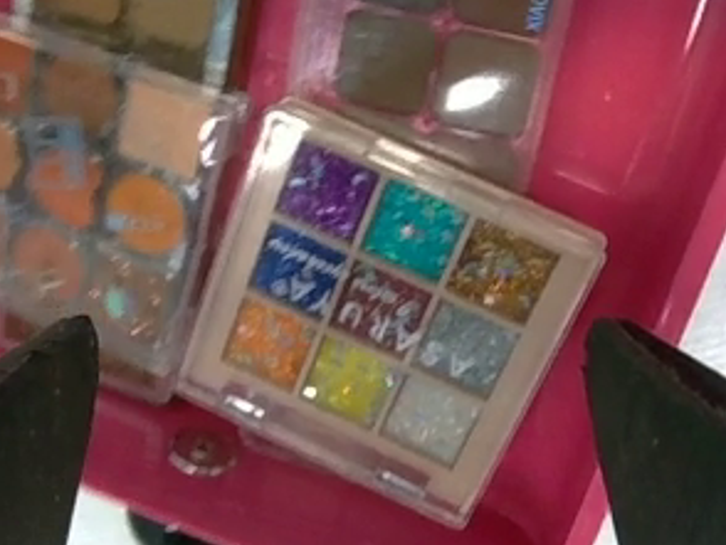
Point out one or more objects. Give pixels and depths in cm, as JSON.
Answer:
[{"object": "orange palette", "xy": [62, 191], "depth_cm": 21.1}, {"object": "pink drawer", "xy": [707, 67], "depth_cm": 17.7}, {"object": "multicoloured palette", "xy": [391, 302], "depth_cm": 20.3}]

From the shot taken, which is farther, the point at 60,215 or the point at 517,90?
the point at 60,215

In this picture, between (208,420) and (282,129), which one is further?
(208,420)

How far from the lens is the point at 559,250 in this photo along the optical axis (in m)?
0.189

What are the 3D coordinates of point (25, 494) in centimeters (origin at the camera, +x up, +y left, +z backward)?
(-2.7, 4.1, -11.8)

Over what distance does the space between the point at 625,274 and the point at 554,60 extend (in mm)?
45

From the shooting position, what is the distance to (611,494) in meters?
0.139

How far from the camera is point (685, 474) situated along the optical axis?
10.8cm

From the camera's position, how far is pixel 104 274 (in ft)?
0.706

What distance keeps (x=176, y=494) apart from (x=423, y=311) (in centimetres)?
6.7

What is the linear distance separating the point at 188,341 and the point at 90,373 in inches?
2.82

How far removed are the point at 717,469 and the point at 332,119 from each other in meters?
0.119

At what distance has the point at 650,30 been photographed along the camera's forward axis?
18.0 cm

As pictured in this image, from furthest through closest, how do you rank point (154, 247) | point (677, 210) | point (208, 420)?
point (208, 420) > point (154, 247) > point (677, 210)

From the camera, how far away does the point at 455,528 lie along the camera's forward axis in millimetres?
222

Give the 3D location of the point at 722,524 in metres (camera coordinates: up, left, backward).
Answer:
(-0.025, -0.035, -0.098)

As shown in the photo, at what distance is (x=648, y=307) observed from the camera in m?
0.183

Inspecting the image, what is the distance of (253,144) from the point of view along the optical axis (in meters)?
0.205
